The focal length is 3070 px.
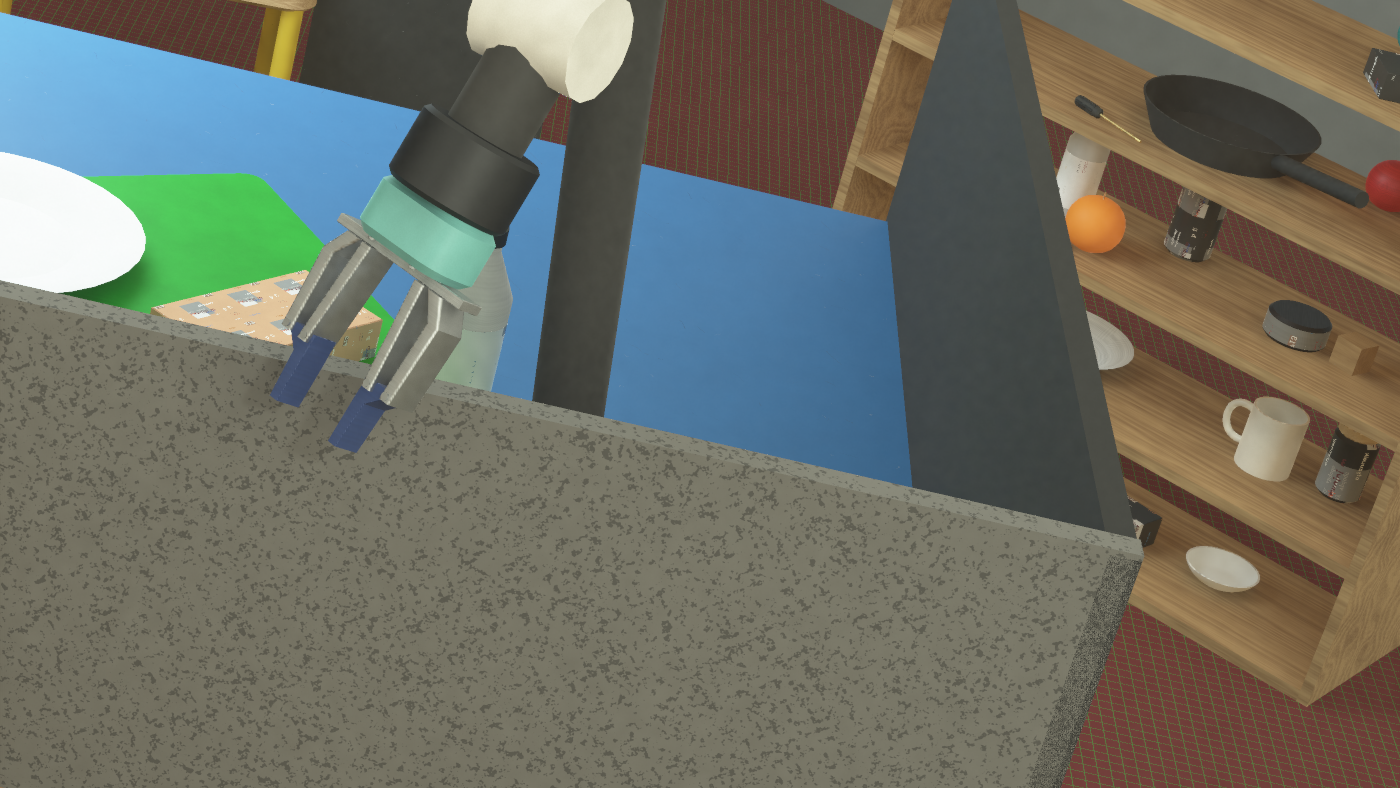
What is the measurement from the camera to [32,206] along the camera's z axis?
8.544 ft

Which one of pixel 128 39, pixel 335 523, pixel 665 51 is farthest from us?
pixel 665 51

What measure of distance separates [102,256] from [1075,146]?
1873mm

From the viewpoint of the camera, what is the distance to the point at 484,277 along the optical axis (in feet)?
7.684

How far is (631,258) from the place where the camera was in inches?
111.10

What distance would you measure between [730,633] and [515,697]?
0.457ft

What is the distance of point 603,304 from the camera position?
1902mm

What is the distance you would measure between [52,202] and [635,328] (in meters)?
0.512

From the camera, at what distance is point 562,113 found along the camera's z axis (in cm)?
508.3

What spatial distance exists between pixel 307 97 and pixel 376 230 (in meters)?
1.315

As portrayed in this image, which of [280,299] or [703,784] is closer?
[703,784]

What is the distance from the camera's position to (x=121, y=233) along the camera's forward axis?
2.575 meters

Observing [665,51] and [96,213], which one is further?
[665,51]

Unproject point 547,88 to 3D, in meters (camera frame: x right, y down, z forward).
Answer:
(-0.083, -0.166, 1.670)

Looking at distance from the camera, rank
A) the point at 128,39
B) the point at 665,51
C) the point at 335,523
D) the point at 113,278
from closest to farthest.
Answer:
the point at 335,523, the point at 113,278, the point at 128,39, the point at 665,51

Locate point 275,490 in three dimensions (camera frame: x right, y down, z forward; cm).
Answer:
(-25.1, 5.7, 181.3)

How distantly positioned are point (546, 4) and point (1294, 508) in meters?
2.492

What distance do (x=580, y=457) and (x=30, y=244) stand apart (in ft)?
2.957

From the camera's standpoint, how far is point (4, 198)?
2.605 meters

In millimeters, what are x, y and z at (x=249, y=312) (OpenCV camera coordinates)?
(-361, -65, 2461)

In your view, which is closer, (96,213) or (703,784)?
(703,784)

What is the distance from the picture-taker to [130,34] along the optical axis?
4930mm

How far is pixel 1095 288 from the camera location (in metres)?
3.987
